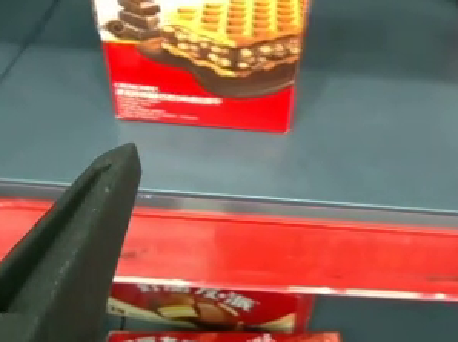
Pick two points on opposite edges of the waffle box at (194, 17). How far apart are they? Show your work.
True size ≈ 10.6 cm
Edges: (96, 17), (308, 17)
Size in the image = 308 − 96 = 212 px
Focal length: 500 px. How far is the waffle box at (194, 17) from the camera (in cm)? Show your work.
Distance = focal length × true size ÷ size in the image = 500 × 10.6 ÷ 212 = 25.0 cm
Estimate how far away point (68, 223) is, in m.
0.094
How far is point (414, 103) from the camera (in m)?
0.335
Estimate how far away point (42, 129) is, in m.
0.276
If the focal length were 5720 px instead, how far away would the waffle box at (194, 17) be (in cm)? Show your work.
Distance = focal length × true size ÷ size in the image = 5720 × 10.6 ÷ 212 = 286.0 cm
